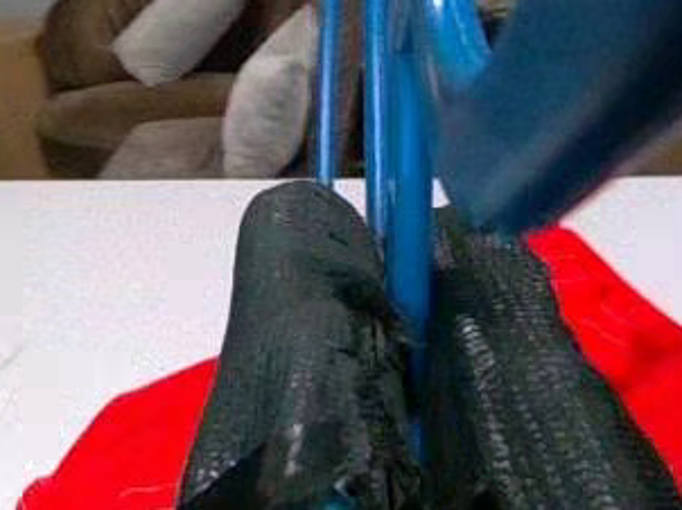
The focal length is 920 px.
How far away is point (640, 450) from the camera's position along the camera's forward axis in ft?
0.212

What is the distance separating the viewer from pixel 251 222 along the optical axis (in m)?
0.081

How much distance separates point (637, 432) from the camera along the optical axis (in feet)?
0.219

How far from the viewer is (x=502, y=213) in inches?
2.41

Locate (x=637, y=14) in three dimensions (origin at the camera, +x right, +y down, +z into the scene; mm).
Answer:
(14, -12, 44)

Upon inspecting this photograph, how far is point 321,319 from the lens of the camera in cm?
6.6

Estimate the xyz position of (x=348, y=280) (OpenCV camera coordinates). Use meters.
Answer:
(0.000, 0.002, 0.071)

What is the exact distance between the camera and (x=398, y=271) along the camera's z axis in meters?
0.080

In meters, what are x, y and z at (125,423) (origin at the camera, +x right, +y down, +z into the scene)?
(-0.063, 0.048, 0.269)

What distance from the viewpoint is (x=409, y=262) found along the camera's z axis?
80 mm

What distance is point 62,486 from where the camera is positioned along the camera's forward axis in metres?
0.253

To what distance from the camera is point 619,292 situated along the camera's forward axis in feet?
1.505
